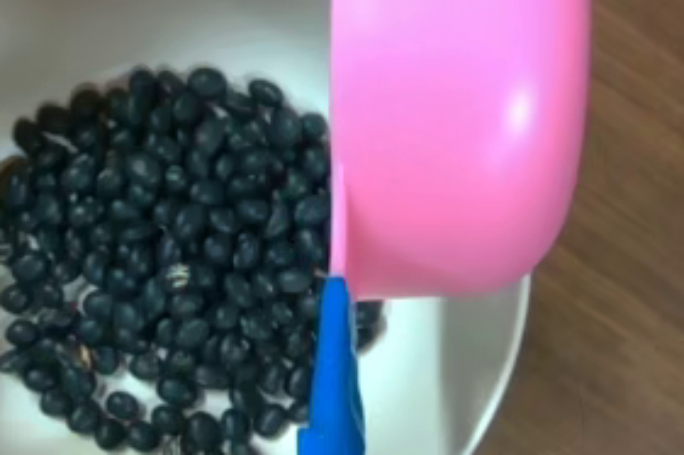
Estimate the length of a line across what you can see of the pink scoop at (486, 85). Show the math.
Physical span ≈ 3.6 cm
Edge pixels: (332, 85), (587, 85)
Apparent span = 587 − 332 = 255 px
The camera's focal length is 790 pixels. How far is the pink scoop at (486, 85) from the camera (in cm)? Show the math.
Distance from the camera = focal length × physical span ÷ apparent span = 790 × 3.6 ÷ 255 = 11.2 cm
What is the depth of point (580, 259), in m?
0.299
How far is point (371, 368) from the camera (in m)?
0.237
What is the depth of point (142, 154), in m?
0.233
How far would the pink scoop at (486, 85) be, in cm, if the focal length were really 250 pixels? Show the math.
Distance from the camera = focal length × physical span ÷ apparent span = 250 × 3.6 ÷ 255 = 3.5 cm
